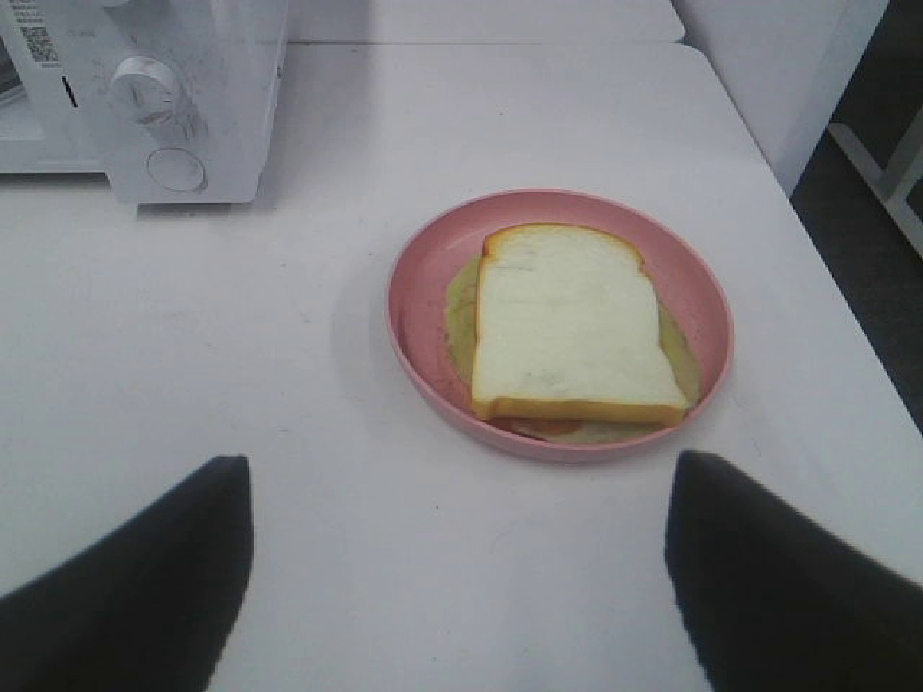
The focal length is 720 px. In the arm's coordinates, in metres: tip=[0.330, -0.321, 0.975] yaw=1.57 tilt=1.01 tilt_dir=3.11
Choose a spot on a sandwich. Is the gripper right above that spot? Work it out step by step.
Sandwich: pixel (579, 323)
Spot straight below the gripper: below the picture
Offset right in the picture ≈ 0.080 m
Offset up in the picture ≈ 0.189 m
Picture right, in the arm's axes = (cos(yaw), sin(yaw)) = (cos(1.57), sin(1.57)) = (0.001, 1.000)
Picture up, in the arm's axes = (-sin(yaw), cos(yaw)) = (-1.000, 0.001)
Move = offset right × picture right + offset up × picture up = 0.080 × (0.001, 1.000) + 0.189 × (-1.000, 0.001) = (-0.189, 0.080) m
Target = tip + move = (0.330, -0.321) + (-0.189, 0.080) = (0.141, -0.241) m
Length of the move = √((-0.189)² + 0.080²) = 0.205 m
Lined up (within 0.02 m)? 0.205 ≥ 0.02, so no
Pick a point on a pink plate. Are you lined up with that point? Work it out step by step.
Pink plate: pixel (418, 312)
Spot straight below the gripper: below the picture
Offset right in the picture ≈ -0.009 m
Offset up in the picture ≈ 0.231 m
Picture right, in the arm's axes = (cos(yaw), sin(yaw)) = (cos(1.57), sin(1.57)) = (0.001, 1.000)
Picture up, in the arm's axes = (-sin(yaw), cos(yaw)) = (-1.000, 0.001)
Move = offset right × picture right + offset up × picture up = -0.009 × (0.001, 1.000) + 0.231 × (-1.000, 0.001) = (-0.231, -0.009) m
Target = tip + move = (0.330, -0.321) + (-0.231, -0.009) = (0.099, -0.330) m
Length of the move = √((-0.231)² + (-0.009)²) = 0.231 m
Lined up (within 0.02 m)? 0.231 ≥ 0.02, so no
